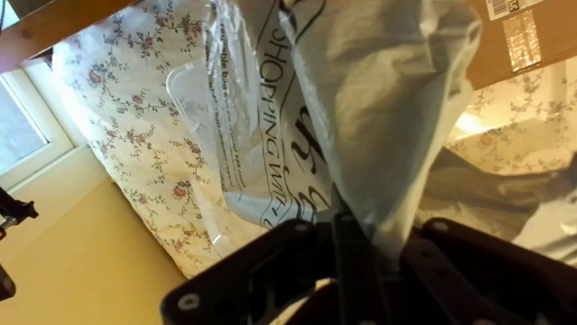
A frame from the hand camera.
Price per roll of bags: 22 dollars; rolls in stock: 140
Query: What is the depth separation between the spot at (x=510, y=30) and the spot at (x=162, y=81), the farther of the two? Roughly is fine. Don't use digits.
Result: two hundred forty-eight millimetres
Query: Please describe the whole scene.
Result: A black gripper is at a crumpled plastic bag with dark printed lettering, above a surface covered in cream cloth with a floral pattern. A brown piece of cardboard with tape on it is in the top right corner. On the left there is a yellowish wall and part of a white-framed window.
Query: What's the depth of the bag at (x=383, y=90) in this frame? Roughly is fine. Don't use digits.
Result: one hundred twenty-one millimetres
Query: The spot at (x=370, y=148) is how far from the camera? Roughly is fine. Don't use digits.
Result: one hundred twenty-two millimetres
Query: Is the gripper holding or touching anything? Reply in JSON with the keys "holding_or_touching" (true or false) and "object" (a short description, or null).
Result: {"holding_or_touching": true, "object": "grey plastic bag"}
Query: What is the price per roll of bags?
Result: The price is 22 dollars per roll.
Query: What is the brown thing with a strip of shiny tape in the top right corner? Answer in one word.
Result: Cardboard
